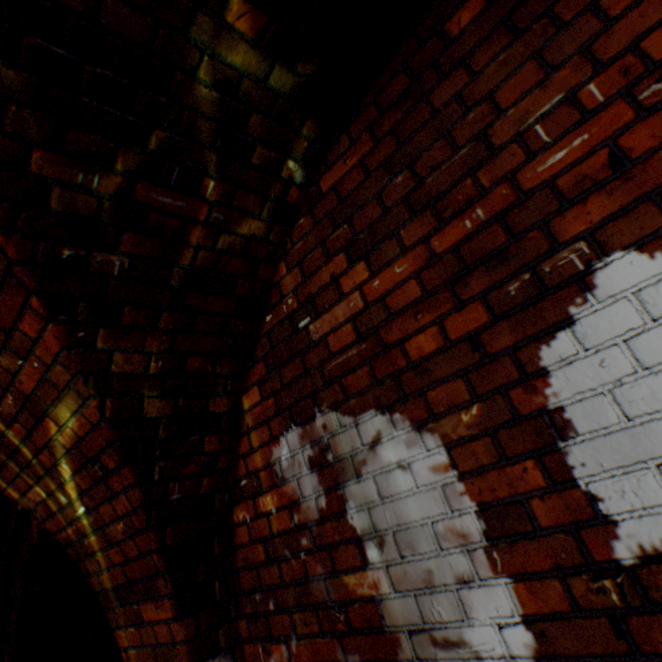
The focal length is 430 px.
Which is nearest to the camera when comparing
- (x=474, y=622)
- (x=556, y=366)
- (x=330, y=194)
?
(x=556, y=366)

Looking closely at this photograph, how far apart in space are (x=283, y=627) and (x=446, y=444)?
1.10 metres

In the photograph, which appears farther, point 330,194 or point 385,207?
point 330,194

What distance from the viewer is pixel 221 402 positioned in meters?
2.02

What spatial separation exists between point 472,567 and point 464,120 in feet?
4.51

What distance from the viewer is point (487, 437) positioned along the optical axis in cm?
131

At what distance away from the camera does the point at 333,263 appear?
1764 millimetres

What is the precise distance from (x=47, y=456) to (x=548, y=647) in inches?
80.5

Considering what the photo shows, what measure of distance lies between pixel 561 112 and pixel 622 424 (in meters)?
0.84

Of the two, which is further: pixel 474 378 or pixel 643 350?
pixel 474 378

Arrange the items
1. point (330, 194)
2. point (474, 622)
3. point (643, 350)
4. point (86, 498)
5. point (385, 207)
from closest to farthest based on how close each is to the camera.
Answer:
point (643, 350) → point (474, 622) → point (385, 207) → point (330, 194) → point (86, 498)

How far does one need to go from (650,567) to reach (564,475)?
0.23 meters

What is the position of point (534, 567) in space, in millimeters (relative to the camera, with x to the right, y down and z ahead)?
(528, 615, 1212)

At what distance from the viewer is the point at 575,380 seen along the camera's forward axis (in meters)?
1.17

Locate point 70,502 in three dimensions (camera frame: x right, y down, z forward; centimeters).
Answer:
(-129, 84, 206)

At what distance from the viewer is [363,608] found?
1555 mm

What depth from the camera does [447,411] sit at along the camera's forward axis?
4.59 ft

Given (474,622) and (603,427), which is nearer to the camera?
(603,427)

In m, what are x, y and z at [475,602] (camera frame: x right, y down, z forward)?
(0.40, 0.77, 1.31)

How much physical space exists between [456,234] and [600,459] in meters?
0.73

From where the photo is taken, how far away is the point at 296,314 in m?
1.89

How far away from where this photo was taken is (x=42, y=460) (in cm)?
200

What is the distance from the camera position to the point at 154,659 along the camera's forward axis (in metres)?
1.94
